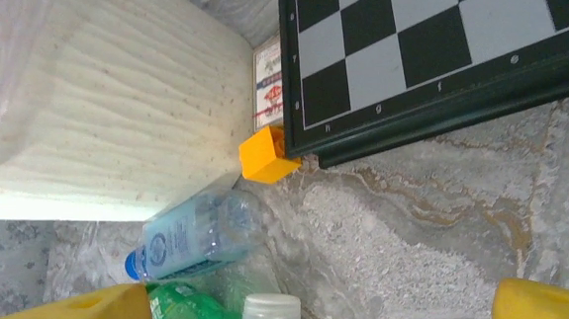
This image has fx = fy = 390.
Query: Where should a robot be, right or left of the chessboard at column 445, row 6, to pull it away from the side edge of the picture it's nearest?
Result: left
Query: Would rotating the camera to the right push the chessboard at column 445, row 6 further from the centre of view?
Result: no
